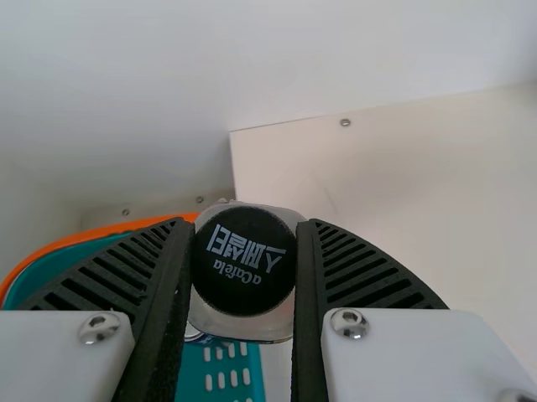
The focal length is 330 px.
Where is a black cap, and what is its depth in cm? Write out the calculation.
Position in the image: (245, 247)
Endpoints: (241, 315), (246, 206)
Span in pixels = √((246 − 241)² + (315 − 206)²) = 109 px
True span ≈ 3.7 cm
Depth = focal length × true span ÷ span in pixels = 330 × 3.7 ÷ 109 = 11.2 cm
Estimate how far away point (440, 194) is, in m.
0.412
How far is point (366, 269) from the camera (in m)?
0.094
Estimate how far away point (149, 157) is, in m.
0.505
